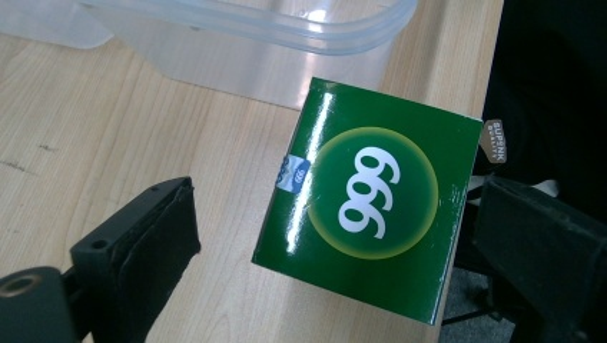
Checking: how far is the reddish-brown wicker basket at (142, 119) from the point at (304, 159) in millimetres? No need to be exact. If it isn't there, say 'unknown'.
unknown
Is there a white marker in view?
No
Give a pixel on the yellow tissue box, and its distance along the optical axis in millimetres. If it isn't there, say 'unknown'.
unknown
At which pixel can you see a green box, and how far away, in millimetres? If it isn't there, say 'unknown'.
(368, 196), 125 millimetres
